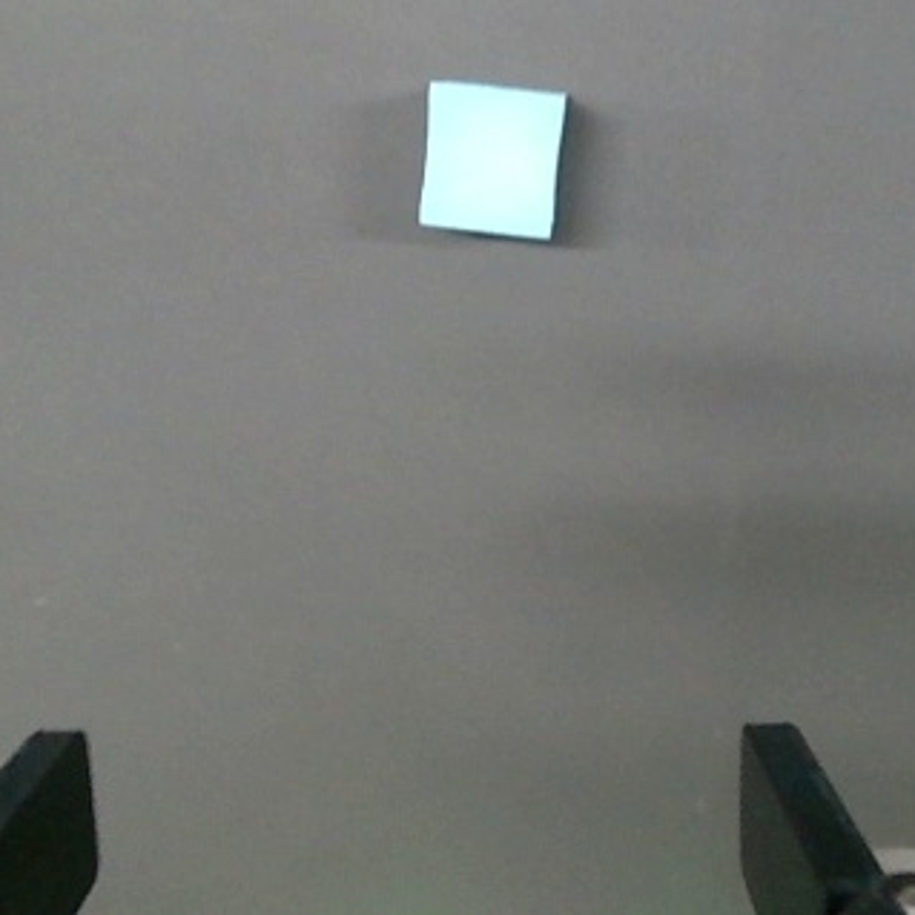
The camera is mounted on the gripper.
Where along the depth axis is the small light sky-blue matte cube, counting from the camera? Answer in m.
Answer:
About 0.485 metres.
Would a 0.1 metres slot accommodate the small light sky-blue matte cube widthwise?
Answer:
Yes.
